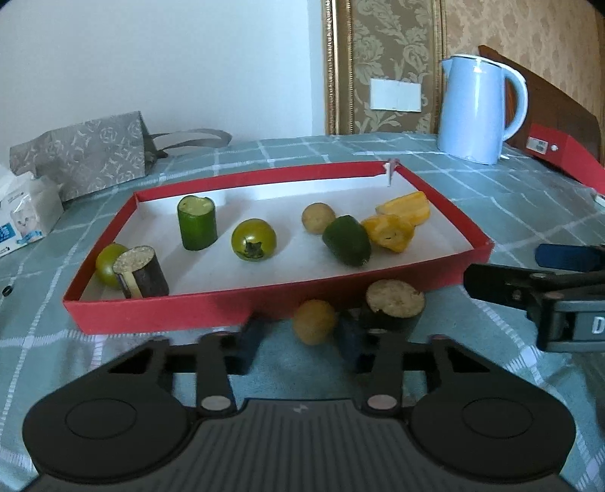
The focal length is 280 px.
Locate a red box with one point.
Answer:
(560, 155)

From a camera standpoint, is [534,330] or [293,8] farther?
[293,8]

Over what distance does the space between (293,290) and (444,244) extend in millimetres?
160

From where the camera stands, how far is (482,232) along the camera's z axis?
0.19 metres

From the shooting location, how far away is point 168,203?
296 mm

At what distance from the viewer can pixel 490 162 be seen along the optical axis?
0.49m

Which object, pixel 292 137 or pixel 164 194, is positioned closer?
pixel 164 194

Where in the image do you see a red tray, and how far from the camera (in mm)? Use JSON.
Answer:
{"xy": [242, 303], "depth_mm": 159}

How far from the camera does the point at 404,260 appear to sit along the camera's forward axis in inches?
8.66

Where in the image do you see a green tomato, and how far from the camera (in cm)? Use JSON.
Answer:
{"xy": [253, 239], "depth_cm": 20.4}

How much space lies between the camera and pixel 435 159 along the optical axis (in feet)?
1.56

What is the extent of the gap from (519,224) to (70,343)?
47.2 centimetres

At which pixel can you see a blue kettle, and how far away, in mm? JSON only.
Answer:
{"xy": [478, 110], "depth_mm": 444}

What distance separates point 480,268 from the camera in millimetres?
119

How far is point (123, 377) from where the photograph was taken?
0.206 ft

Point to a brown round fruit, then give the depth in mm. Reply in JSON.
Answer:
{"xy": [318, 218], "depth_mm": 242}

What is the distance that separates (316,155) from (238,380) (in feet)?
1.34

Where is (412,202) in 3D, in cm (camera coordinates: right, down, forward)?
(10.6, -4.7, 25.1)

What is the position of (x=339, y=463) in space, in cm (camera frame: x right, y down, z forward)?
(0.7, 4.0, 4.2)

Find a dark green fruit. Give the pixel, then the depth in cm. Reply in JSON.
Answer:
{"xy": [347, 240], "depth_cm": 20.9}

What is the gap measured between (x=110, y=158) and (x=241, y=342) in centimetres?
45.5

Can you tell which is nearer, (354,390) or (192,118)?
(354,390)

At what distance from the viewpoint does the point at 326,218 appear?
0.24 metres
